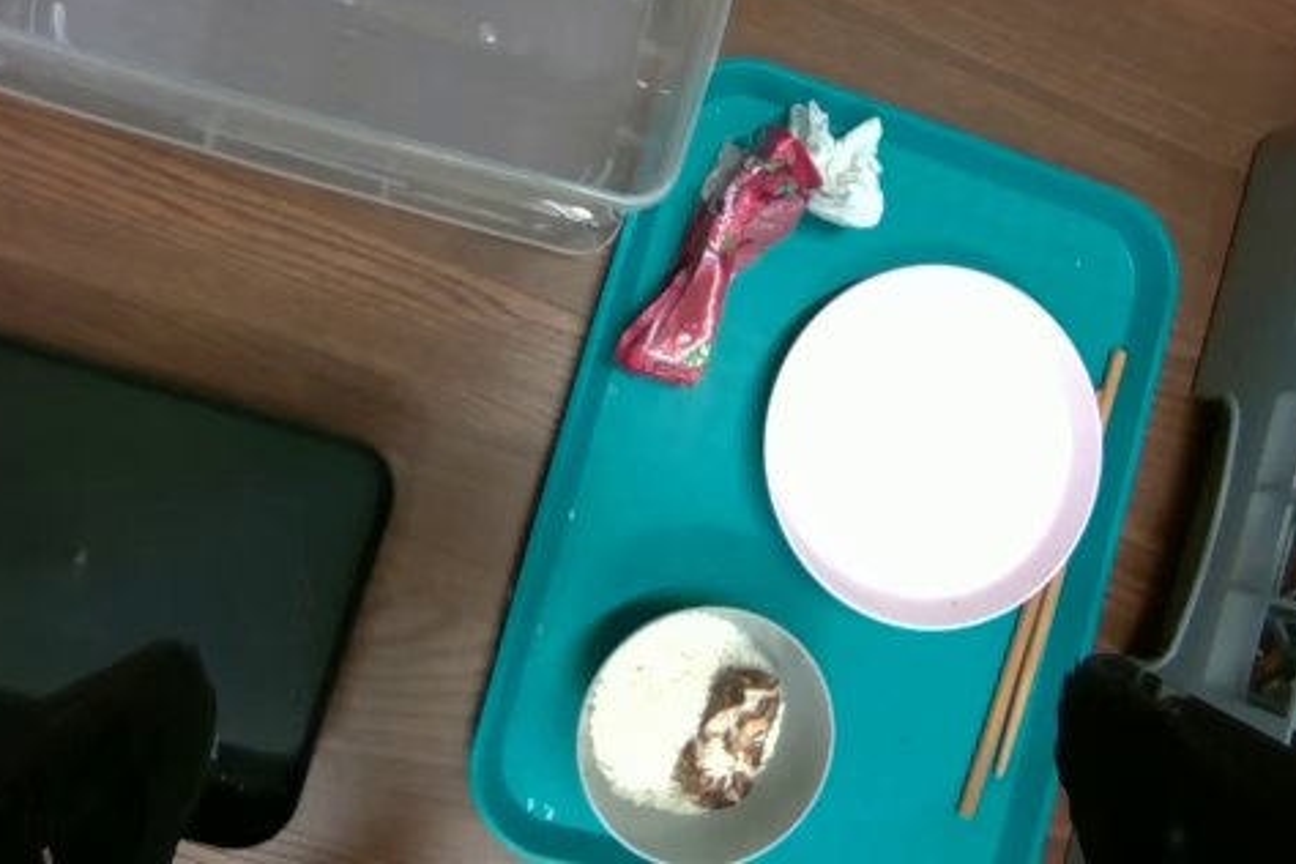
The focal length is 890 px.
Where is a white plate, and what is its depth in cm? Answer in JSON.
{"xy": [930, 427], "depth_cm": 47.4}
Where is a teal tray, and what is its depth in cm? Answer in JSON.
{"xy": [657, 537], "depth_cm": 45.2}
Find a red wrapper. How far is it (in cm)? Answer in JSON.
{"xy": [750, 217], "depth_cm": 42.3}
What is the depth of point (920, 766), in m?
0.470
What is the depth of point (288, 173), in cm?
43.1
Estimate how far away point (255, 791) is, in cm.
41.6
